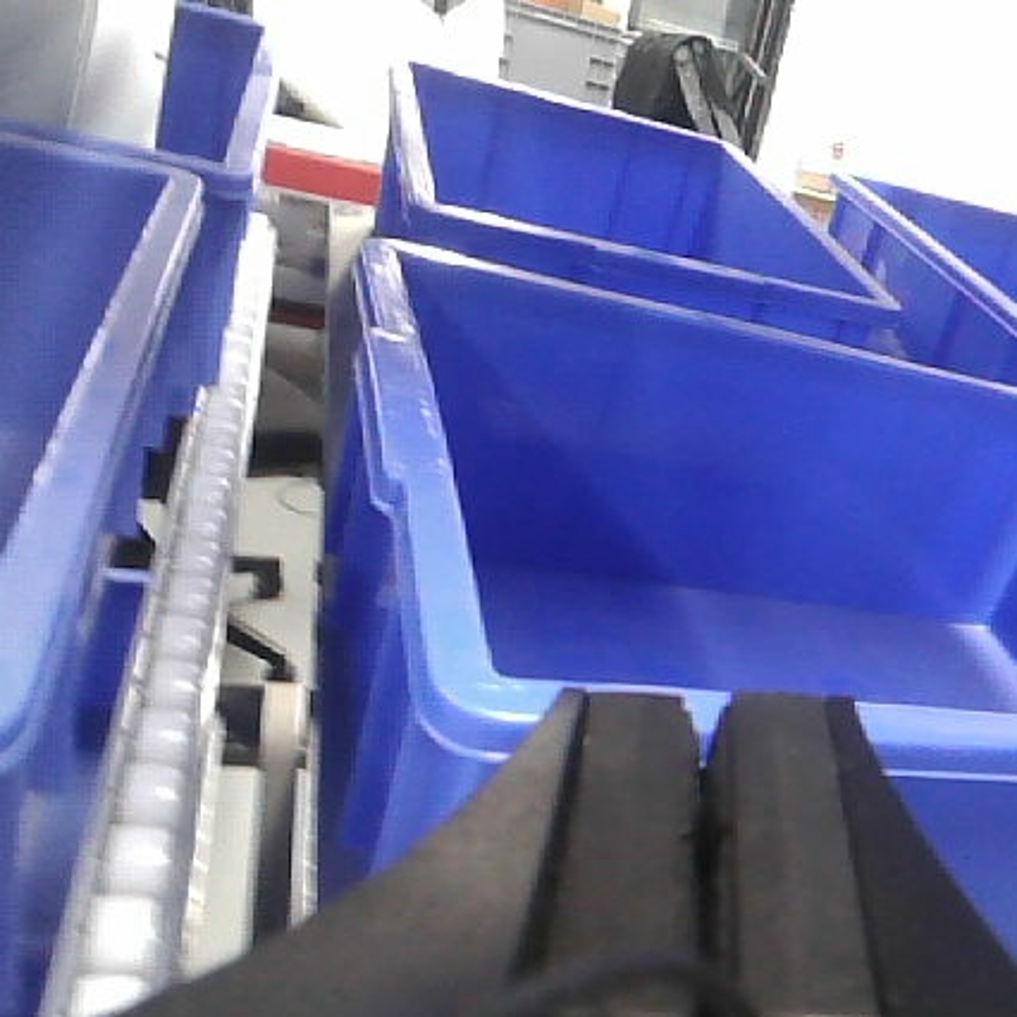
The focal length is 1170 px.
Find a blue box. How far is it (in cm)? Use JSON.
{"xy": [502, 173], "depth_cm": 115.8}
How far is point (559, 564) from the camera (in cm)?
67.5
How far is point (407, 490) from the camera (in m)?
0.380
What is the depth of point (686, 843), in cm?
9.5
